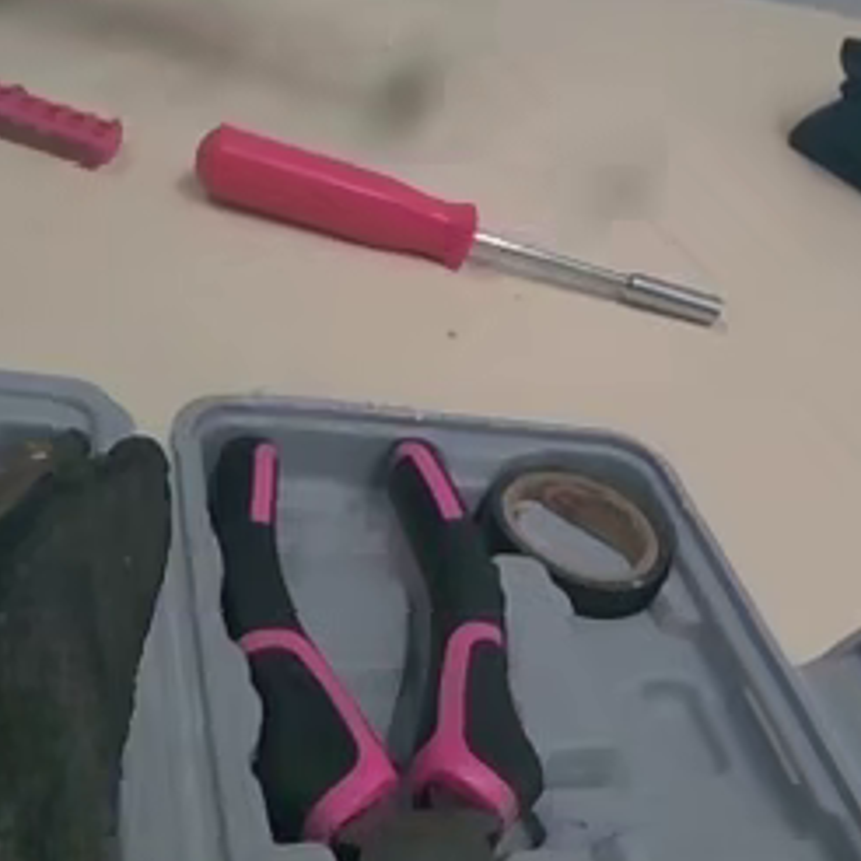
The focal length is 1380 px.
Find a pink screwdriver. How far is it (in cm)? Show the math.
Position in the image: (250, 173)
Endpoints: (196, 155), (716, 321)
Apparent size = √((716 − 196)² + (321 − 155)²) = 546 px
Physical size ≈ 17.4 cm
Distance = focal length × physical size ÷ apparent size = 1380 × 17.4 ÷ 546 = 44.0 cm
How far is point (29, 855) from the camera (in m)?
0.072
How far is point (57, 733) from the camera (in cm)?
7.7
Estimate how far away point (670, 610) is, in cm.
29.8
